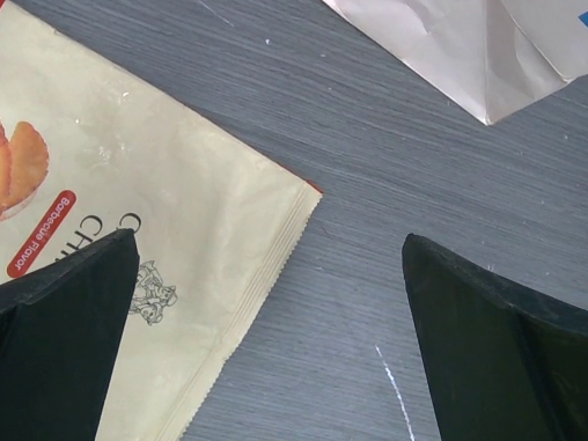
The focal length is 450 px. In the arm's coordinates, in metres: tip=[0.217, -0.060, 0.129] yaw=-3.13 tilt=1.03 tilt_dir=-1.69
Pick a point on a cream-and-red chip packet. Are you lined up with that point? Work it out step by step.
Cream-and-red chip packet: pixel (114, 166)
Going straight down, the gripper lands at: (227, 244)
Offset right in the picture ≈ -0.063 m
Offset up in the picture ≈ 0.041 m
Picture right, in the arm's axes = (cos(yaw), sin(yaw)) = (cos(-3.13), sin(-3.13)) = (-1.000, -0.012)
Picture up, in the arm's axes = (-sin(yaw), cos(yaw)) = (0.012, -1.000)
Move = offset right × picture right + offset up × picture up = -0.063 × (-1.000, -0.012) + 0.041 × (0.012, -1.000) = (0.063, -0.040) m
Goal = tip + move = (0.217, -0.060) + (0.063, -0.040) = (0.280, -0.100) m
Length of the move = √(0.063² + (-0.040)²) = 0.075 m
Lined up (within 0.02 m)? 0.075 ≥ 0.02, so no
